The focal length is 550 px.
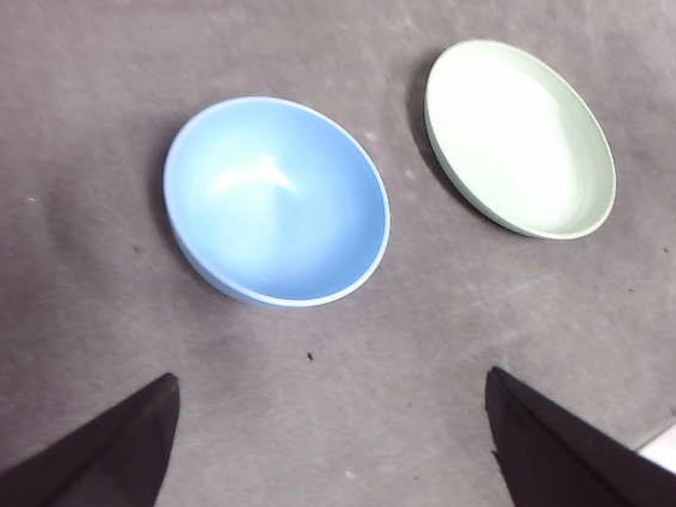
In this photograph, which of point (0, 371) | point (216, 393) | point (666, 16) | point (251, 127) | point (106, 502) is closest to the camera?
point (106, 502)

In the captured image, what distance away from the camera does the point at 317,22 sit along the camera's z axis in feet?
1.528

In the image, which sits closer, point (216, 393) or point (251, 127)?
point (216, 393)

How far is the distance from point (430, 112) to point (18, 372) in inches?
13.33

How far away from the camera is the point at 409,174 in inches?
17.33

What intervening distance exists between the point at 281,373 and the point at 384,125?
22.6 centimetres

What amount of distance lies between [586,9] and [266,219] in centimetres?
52.8

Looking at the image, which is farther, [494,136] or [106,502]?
[494,136]

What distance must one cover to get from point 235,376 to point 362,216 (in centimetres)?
12.9

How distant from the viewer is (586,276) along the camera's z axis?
47.6 cm

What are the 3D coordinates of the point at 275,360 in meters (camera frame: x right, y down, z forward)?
(-0.038, 0.066, 0.335)

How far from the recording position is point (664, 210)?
56.2cm

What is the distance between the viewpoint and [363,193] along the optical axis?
1.191 ft

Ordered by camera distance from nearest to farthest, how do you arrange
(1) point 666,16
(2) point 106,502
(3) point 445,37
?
(2) point 106,502
(3) point 445,37
(1) point 666,16

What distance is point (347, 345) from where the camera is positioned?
35.9 cm

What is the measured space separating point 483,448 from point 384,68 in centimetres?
31.8

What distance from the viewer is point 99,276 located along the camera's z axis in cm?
31.3

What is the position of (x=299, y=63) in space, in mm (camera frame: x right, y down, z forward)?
(-31, -153, 439)

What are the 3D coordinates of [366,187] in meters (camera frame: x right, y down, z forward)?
(0.019, -0.044, 0.362)

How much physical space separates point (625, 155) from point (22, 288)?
0.558m

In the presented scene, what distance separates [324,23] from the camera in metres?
0.469

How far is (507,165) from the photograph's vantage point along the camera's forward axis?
0.486 m

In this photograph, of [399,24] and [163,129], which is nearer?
[163,129]
